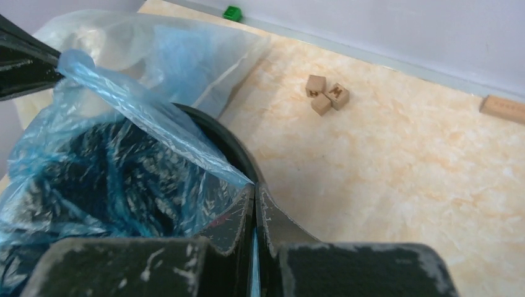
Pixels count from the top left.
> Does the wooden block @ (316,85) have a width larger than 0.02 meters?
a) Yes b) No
a) Yes
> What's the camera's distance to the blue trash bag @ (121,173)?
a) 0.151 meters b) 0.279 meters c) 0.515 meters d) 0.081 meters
b) 0.279 meters
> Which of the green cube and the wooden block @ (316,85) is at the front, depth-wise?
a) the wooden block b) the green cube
a) the wooden block
